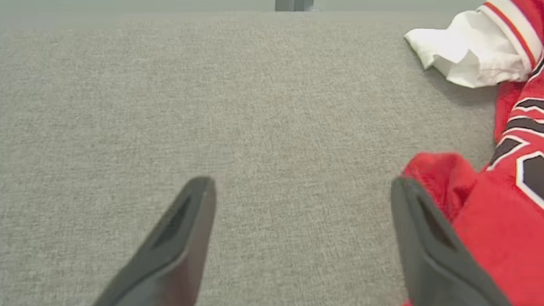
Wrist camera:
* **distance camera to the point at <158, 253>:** 8.5 cm
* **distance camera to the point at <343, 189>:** 23.1 cm
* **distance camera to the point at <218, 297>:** 18.3 cm
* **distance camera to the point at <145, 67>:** 31.8 cm
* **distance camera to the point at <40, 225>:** 20.6 cm
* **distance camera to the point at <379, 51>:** 35.7 cm
